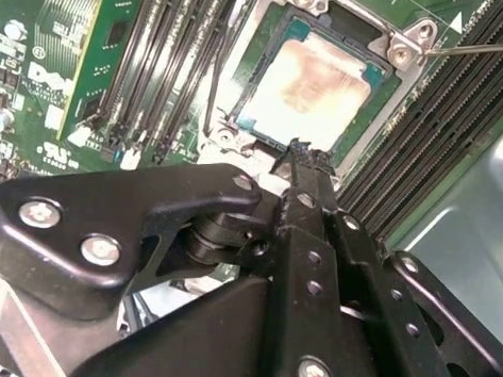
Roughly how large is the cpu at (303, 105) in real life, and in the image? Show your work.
Physical size ≈ 4.7 cm
Opposite edges: (281, 142), (339, 49)
Apparent size = √((339 − 281)² + (142 − 49)²) = 110 px
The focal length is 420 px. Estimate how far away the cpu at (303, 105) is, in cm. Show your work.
Depth = focal length × physical size / apparent size = 420 × 4.7 / 110 = 17.9 cm
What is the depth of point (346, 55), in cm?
17.2
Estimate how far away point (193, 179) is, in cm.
10.3
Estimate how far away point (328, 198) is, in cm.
13.7
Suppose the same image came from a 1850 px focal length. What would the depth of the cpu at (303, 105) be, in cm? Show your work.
Depth = focal length × physical size / apparent size = 1850 × 4.7 / 110 = 79.0 cm
